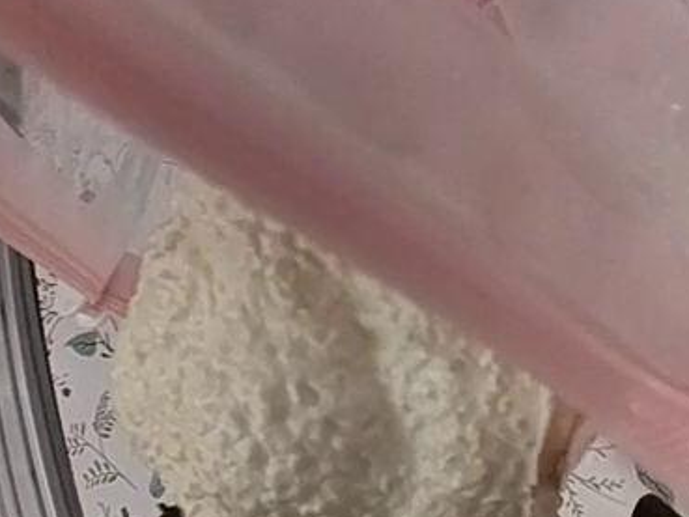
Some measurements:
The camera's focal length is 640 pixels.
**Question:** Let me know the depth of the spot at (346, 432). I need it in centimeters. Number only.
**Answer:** 7.9

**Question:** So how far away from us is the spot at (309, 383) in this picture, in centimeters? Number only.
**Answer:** 7.9

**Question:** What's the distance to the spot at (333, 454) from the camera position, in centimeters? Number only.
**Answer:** 7.8

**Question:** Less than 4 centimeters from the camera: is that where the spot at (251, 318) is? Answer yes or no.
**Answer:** No

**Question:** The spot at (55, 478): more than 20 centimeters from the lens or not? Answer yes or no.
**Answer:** Yes

